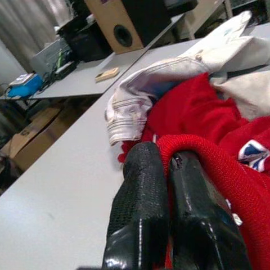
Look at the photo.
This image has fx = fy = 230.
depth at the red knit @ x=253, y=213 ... 8.1 centimeters.
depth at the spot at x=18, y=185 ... 67.0 centimeters.
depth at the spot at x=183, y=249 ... 6.1 centimeters.
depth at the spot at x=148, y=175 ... 6.7 centimeters.
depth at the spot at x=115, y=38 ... 105.1 centimeters.
